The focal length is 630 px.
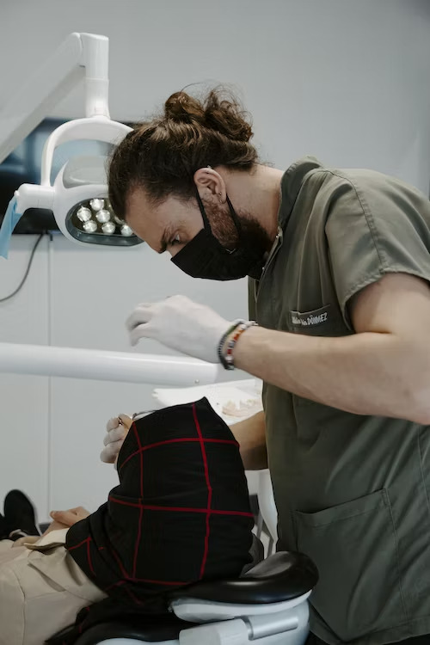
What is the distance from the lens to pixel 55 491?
303 cm

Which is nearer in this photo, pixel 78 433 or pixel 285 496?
pixel 285 496

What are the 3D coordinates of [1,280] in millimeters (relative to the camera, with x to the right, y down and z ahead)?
(-939, -183, 2779)

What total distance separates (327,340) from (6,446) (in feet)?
7.79

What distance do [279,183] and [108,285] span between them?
1914 millimetres

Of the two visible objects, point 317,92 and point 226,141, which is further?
point 317,92

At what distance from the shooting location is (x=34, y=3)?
2.66 meters

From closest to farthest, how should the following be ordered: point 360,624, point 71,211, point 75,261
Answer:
point 360,624 → point 71,211 → point 75,261

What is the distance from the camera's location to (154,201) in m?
1.17

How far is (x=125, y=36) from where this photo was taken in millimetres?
2811

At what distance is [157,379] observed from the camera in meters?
1.50

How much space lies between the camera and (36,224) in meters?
2.75

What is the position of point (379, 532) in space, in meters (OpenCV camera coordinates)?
(0.26, 0.34, 1.01)

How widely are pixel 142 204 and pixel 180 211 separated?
3.1 inches

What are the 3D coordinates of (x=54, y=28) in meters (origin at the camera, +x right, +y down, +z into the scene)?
(-0.68, -1.25, 2.69)

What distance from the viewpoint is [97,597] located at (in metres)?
1.19

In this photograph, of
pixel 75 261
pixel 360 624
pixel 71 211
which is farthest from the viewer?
pixel 75 261

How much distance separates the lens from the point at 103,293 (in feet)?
9.68

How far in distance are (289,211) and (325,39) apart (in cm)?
243

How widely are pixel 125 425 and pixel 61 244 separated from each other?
1645 mm

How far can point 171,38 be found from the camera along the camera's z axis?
9.46 feet

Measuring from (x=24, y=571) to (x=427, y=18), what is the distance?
3.27m
